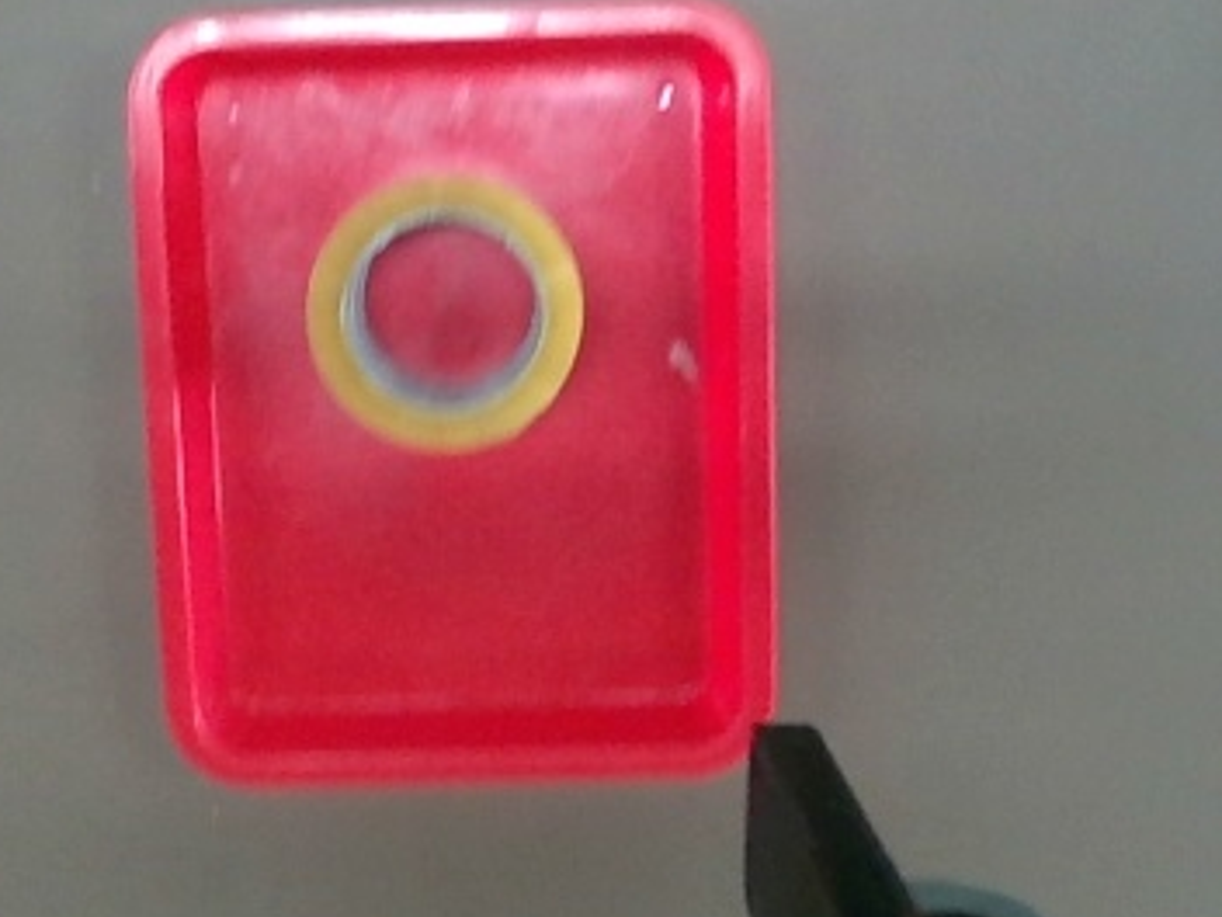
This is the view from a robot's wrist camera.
Determine the physical width of the tray at pixel <449, 741>.
A: 430 mm B: 1123 mm C: 695 mm D: 266 mm
=> D
What's the 3D distance the tape at pixel <449, 307> to the tray at pixel <449, 741>?
A: 108 mm B: 60 mm C: 33 mm D: 194 mm
=> D
Work out how far the tray at pixel <449, 741> is from the camera's viewpoint.
A: 211 mm B: 1005 mm C: 355 mm D: 598 mm
=> D
